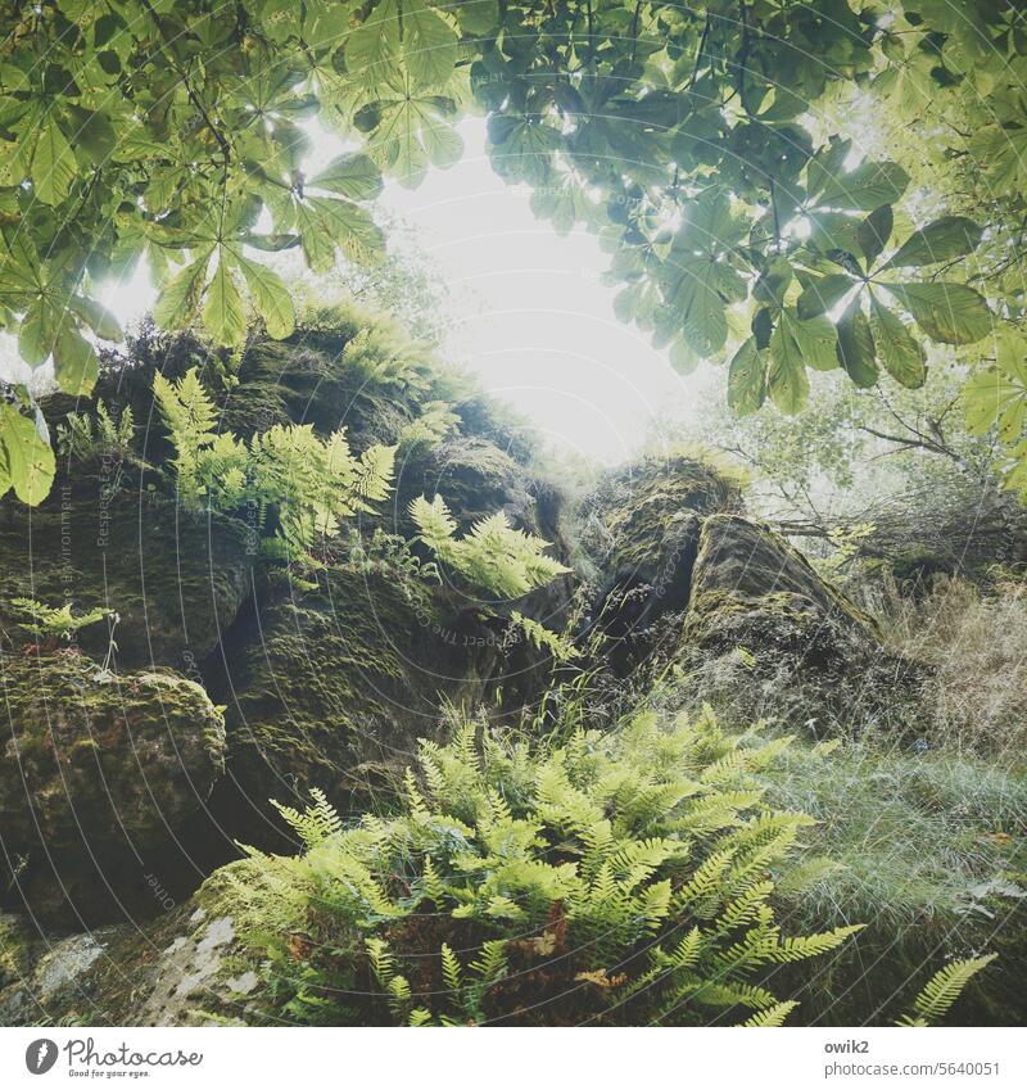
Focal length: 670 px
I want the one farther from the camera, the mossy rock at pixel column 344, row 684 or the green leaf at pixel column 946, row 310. mossy rock
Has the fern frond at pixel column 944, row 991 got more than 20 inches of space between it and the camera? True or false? true
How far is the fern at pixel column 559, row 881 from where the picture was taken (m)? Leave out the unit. 1.023
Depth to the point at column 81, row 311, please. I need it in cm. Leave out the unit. 99.9
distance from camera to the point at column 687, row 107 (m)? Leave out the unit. 0.986
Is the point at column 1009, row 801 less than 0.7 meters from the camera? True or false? false
